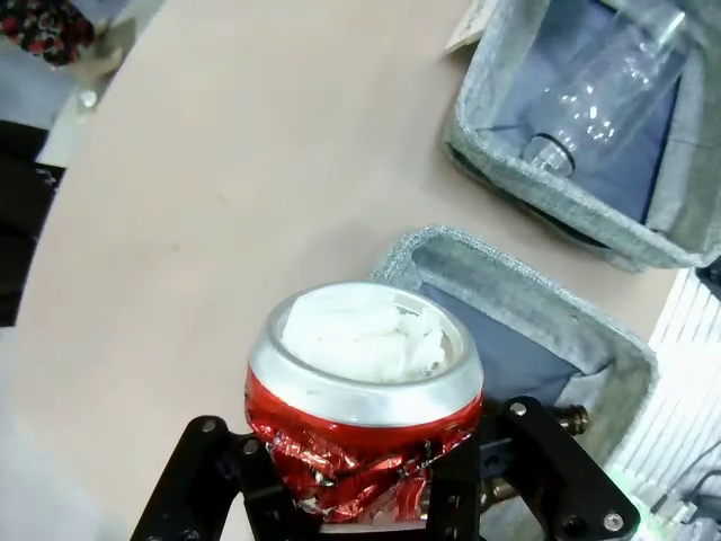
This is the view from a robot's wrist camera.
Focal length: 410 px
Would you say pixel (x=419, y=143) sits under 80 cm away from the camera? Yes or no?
Yes.

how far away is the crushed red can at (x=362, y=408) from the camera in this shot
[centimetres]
9.5 cm from the camera.

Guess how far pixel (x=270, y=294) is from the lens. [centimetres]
I'd estimate 33.6 cm.

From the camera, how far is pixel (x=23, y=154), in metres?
I'd say 0.582 m.

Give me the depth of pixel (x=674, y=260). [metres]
About 0.228 m.

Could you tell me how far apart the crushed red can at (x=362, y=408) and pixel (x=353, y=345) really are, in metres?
It comes to 0.020 m.

